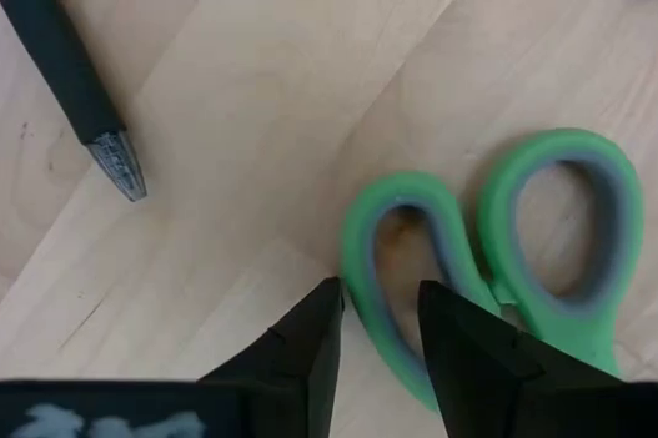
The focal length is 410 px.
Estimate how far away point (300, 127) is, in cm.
9.9
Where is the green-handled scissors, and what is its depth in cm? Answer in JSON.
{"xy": [569, 320], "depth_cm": 10.3}
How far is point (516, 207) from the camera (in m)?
0.101
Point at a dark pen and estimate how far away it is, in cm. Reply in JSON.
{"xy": [63, 68], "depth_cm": 9.1}
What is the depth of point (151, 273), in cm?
10.7
